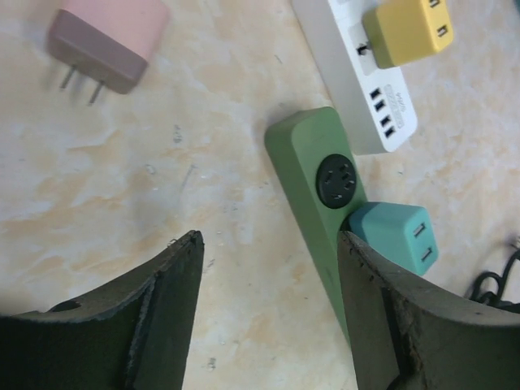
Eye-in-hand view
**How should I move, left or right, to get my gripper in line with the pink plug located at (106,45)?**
left

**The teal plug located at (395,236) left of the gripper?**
no

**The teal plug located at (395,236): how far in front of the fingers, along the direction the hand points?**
approx. 1.4 in

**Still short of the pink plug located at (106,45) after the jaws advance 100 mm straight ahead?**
no

